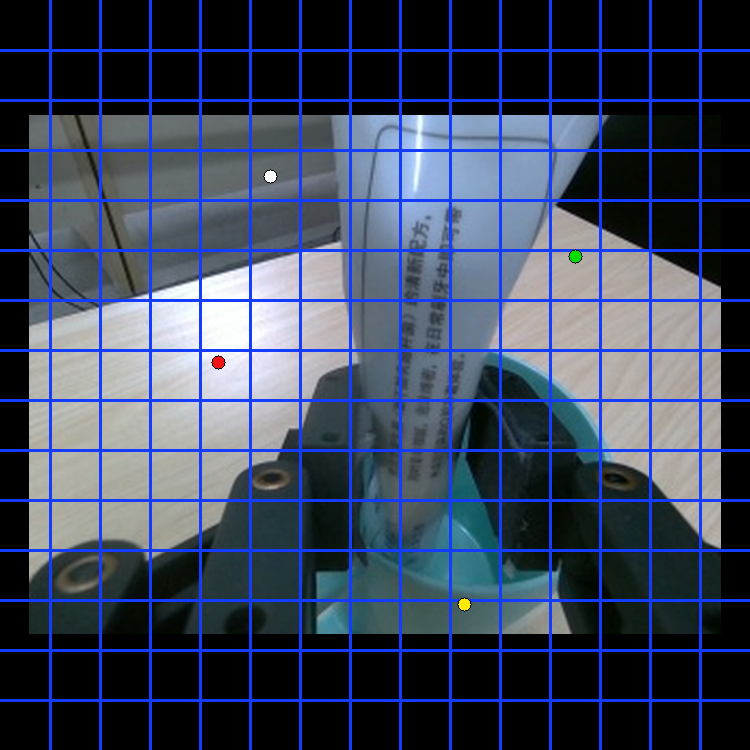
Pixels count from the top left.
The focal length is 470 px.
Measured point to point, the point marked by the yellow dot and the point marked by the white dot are 158.6 cm apart.
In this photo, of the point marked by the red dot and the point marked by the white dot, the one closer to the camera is the point marked by the red dot.
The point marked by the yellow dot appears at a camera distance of 8.9 cm.
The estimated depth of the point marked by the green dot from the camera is 43.5 cm.
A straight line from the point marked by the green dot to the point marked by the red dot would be 33.5 cm long.
